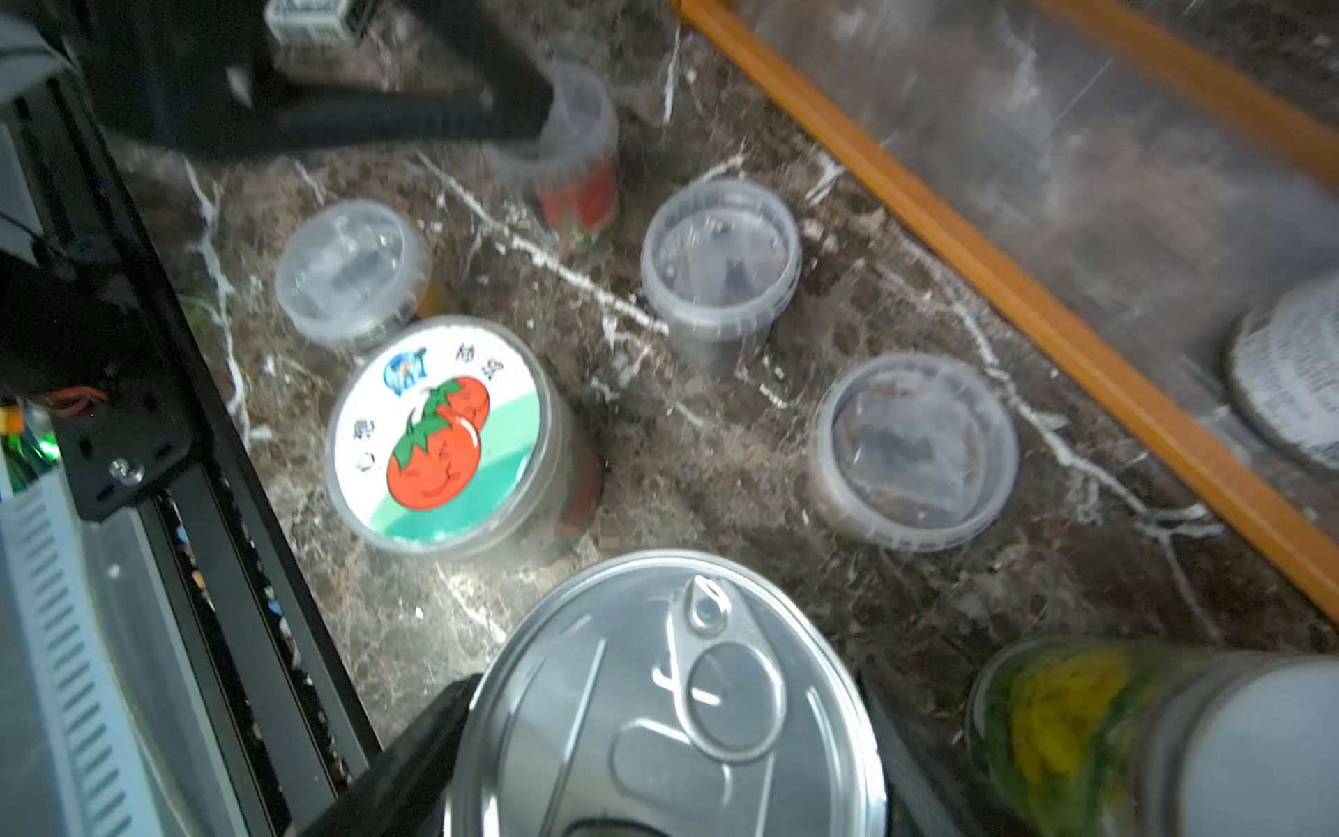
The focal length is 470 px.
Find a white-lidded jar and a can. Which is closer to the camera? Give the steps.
White-lidded jar: at (722, 234), depth ≈ 20.9 cm
Can: at (462, 466), depth ≈ 16.0 cm
Compare the depths: 16.0 < 20.9
Closer: can
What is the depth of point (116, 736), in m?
0.227
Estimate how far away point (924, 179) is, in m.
0.276
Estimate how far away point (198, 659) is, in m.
0.236
